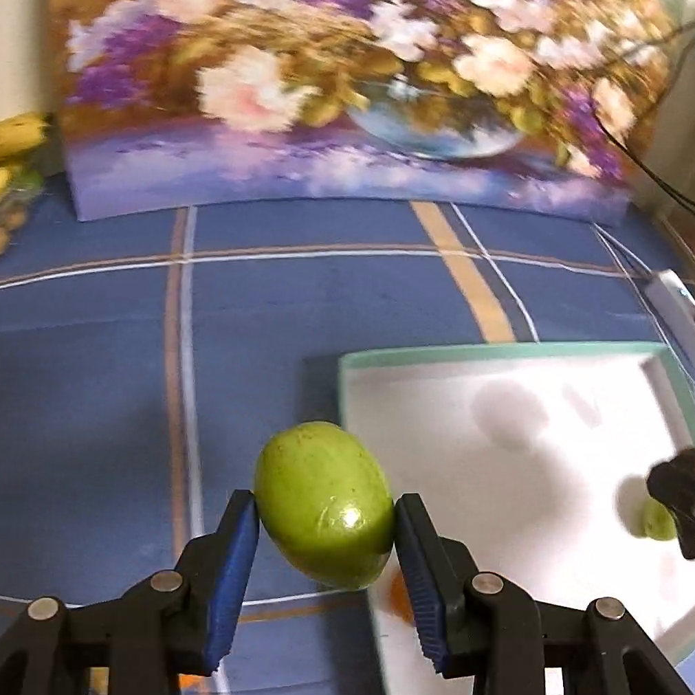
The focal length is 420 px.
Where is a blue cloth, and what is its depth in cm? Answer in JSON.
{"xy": [40, 423], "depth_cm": 21.1}
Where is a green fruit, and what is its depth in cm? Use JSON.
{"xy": [325, 512], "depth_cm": 10.1}
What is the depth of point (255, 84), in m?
0.250
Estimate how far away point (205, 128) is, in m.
0.269
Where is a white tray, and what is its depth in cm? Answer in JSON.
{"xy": [507, 457], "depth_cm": 23.5}
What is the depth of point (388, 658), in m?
0.175
